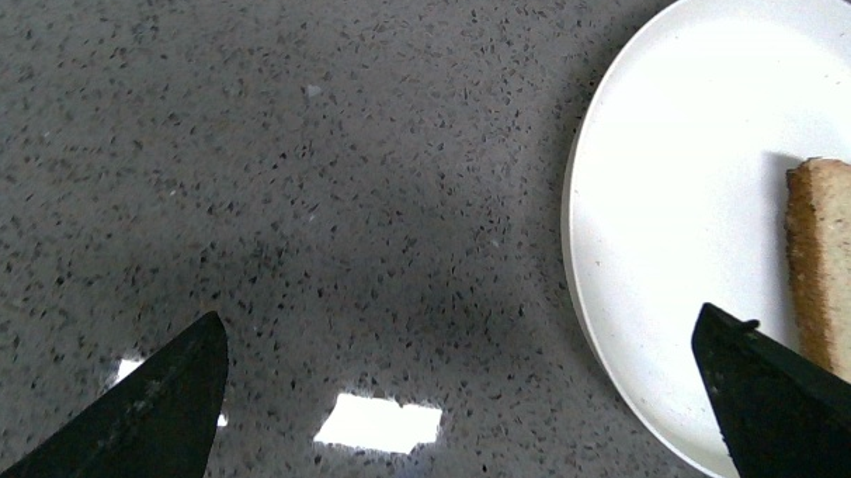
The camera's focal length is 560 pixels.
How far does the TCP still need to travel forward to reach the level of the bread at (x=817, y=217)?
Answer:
0.099 m
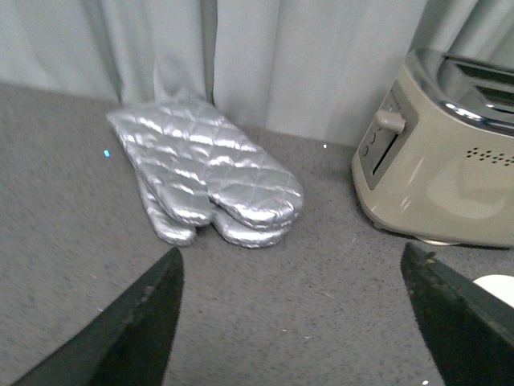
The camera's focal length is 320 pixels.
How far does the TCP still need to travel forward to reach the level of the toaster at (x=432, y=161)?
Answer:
0.216 m
